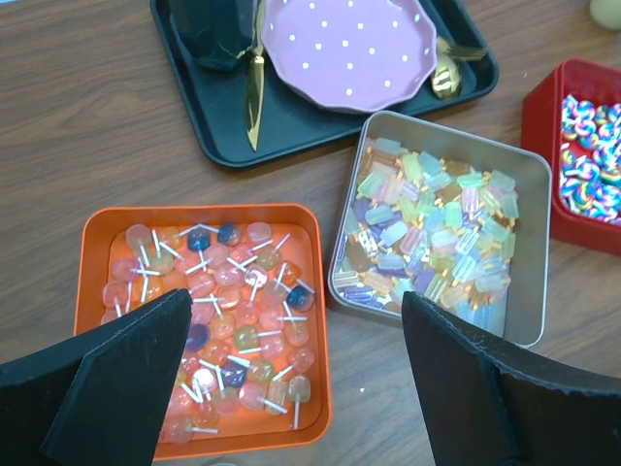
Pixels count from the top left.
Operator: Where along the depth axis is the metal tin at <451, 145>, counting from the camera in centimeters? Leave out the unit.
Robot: 37.4
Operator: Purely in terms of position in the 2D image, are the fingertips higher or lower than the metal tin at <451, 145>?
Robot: lower
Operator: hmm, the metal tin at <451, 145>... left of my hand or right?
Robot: right
